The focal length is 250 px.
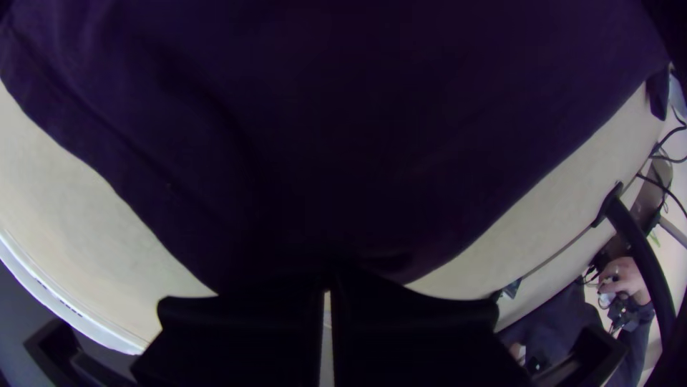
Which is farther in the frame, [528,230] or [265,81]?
[528,230]

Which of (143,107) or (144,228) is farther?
(144,228)

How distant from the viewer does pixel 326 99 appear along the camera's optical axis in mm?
69

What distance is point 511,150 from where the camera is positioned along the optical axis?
8.1 cm

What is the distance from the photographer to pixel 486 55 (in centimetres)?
5.9

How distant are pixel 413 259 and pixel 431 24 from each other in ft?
0.334

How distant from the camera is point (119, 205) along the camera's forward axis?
0.278 ft

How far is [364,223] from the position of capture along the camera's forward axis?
100mm

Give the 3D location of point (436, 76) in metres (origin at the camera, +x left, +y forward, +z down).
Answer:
(-0.035, 0.065, -0.038)

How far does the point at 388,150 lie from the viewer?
8.1cm

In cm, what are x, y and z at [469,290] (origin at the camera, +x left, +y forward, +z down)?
(-11.6, 16.6, 7.5)

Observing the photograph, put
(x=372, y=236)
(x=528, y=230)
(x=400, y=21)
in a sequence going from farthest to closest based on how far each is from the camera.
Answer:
(x=528, y=230)
(x=372, y=236)
(x=400, y=21)

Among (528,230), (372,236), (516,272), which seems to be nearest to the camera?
(372,236)

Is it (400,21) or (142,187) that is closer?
(400,21)

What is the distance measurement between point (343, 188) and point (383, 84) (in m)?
0.039

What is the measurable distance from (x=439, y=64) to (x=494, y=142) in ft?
0.135

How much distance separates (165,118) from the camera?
0.064m

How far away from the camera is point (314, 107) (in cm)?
7.0

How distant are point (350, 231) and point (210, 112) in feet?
0.229

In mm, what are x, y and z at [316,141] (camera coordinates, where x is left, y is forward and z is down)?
(3, 77, -18)

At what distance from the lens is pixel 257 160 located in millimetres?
79

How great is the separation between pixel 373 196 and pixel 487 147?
5.1cm

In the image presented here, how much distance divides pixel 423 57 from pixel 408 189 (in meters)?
0.049
